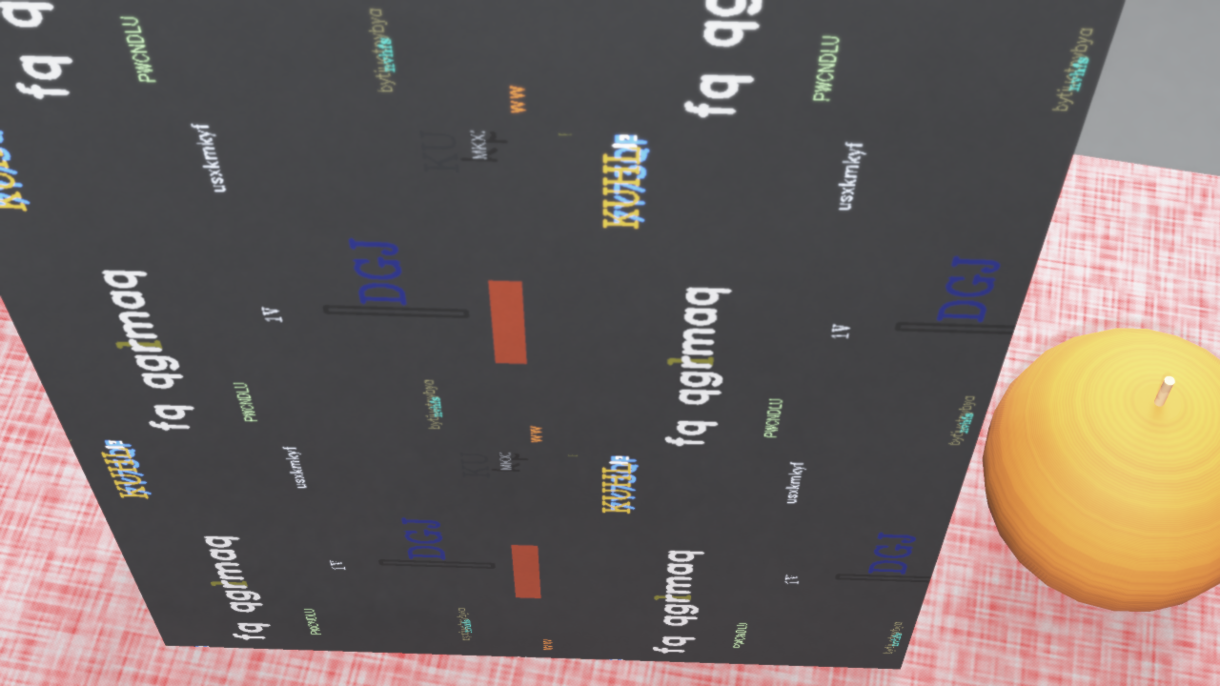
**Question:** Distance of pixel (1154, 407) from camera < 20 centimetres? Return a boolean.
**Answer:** false

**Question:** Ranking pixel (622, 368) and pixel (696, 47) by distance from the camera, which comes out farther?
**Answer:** pixel (622, 368)

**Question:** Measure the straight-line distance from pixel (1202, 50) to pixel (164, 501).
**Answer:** 126 centimetres

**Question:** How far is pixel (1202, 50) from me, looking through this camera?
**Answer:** 153 centimetres

